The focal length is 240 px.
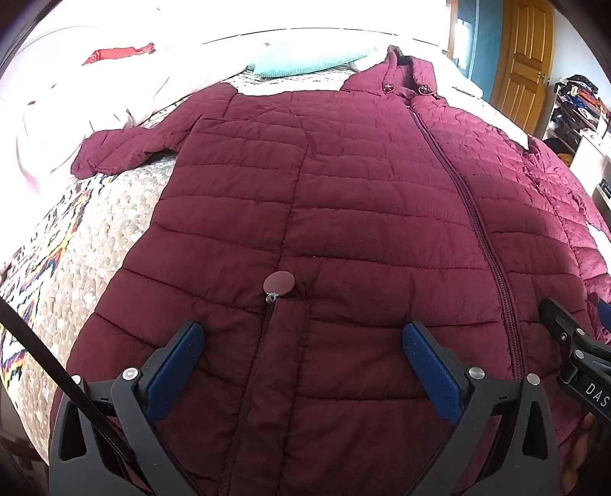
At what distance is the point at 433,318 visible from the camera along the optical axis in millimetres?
91

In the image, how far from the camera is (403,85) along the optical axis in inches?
12.20

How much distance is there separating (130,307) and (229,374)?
6.1 centimetres

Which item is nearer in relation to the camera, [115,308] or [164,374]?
[164,374]

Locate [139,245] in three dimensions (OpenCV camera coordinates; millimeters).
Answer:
(-94, -5, 111)

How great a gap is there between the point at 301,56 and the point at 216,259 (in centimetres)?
71.1

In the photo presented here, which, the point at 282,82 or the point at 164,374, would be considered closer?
the point at 164,374

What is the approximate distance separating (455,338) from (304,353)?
0.068 m

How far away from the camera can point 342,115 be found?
20.0cm

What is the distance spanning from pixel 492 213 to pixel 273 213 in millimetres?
150

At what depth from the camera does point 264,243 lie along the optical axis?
0.371 ft

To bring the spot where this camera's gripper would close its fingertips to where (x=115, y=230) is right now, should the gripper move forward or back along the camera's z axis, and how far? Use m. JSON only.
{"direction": "forward", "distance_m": 0.029}

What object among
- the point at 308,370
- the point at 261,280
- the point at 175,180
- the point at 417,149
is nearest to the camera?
the point at 308,370

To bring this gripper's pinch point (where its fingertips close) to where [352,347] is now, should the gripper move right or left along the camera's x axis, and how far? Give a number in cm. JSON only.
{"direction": "right", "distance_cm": 2.0}

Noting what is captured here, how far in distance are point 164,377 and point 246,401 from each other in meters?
0.034

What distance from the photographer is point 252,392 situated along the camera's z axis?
7.8 centimetres

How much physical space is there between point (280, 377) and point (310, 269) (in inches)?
1.91

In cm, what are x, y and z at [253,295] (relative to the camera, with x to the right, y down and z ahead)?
(-2.2, 1.8, 10.2)

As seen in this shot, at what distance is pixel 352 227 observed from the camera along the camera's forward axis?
0.116 metres

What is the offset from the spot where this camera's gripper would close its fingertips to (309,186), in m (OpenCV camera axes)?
(0.003, -0.074, 0.002)

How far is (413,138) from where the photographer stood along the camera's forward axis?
188 mm

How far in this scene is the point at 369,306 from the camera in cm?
9.6

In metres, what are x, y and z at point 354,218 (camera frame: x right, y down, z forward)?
(0.026, -0.019, 0.119)

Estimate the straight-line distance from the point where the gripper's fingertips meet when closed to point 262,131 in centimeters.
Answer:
13.5

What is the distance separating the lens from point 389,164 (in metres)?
0.149

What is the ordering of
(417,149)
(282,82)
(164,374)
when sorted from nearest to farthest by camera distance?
(164,374) < (417,149) < (282,82)

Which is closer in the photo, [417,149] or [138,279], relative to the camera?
[138,279]
